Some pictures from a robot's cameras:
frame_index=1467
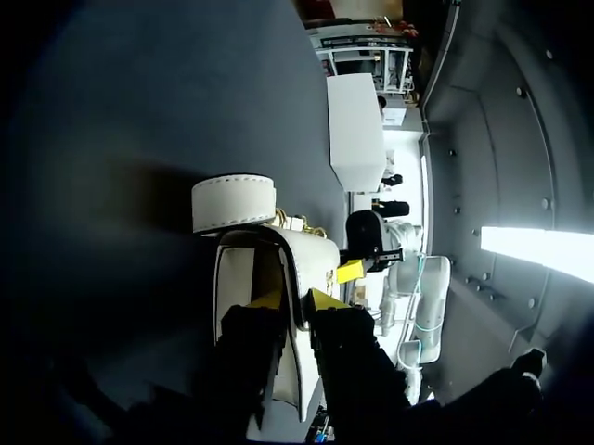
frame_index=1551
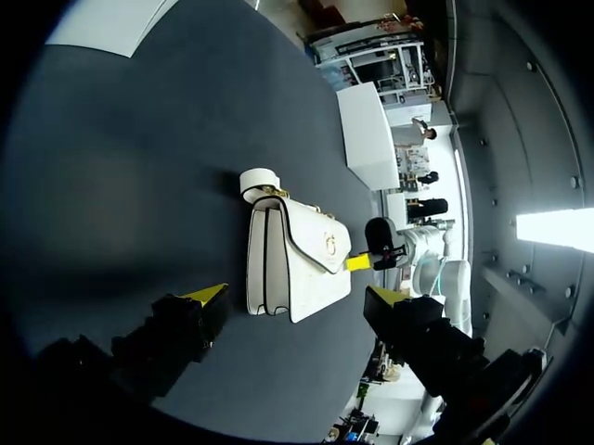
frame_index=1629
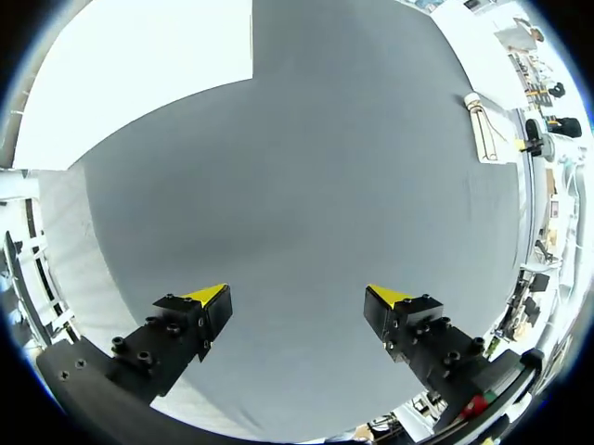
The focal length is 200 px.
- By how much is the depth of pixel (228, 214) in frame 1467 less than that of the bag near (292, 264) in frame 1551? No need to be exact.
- 5 inches
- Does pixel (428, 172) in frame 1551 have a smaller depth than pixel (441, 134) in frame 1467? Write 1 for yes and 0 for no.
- 0
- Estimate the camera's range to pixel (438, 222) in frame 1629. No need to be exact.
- about 11 inches
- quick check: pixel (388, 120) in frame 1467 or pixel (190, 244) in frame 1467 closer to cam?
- pixel (190, 244) in frame 1467
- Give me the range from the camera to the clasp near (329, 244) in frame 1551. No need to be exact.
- about 11 inches
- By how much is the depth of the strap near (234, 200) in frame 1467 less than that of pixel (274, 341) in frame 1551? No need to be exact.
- 6 inches
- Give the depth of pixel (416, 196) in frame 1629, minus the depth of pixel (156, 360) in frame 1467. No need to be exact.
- 8 inches
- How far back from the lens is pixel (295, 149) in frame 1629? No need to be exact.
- about 9 inches
